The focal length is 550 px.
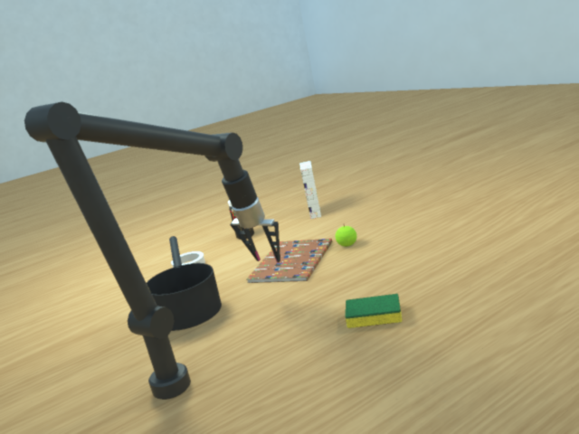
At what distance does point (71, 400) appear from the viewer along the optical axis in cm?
109.3

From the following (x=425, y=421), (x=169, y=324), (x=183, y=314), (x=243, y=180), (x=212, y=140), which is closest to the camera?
(x=425, y=421)

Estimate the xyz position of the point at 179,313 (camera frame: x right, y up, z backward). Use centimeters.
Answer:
(-25.2, -22.1, -126.4)

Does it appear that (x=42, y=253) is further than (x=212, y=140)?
Yes

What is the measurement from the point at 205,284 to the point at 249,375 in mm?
301

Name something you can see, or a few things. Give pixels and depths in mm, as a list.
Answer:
- pot (188, 301): 1260 mm
- box (310, 190): 1807 mm
- sponge (373, 311): 1123 mm
- book (292, 261): 1497 mm

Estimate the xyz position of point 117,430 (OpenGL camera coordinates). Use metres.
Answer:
(-0.303, -0.376, -0.969)

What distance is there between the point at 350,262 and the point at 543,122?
4.879 feet

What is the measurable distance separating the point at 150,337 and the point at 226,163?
381mm

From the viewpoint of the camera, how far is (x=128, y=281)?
951mm

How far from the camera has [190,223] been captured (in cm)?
207.2

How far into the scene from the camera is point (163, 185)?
2.801 metres

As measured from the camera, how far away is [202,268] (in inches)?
54.84

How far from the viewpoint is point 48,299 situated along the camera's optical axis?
5.351 feet

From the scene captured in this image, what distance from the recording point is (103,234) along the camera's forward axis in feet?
2.989

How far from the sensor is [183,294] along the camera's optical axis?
1251 mm

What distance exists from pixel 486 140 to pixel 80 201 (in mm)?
1895

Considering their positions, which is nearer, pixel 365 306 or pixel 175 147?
pixel 175 147
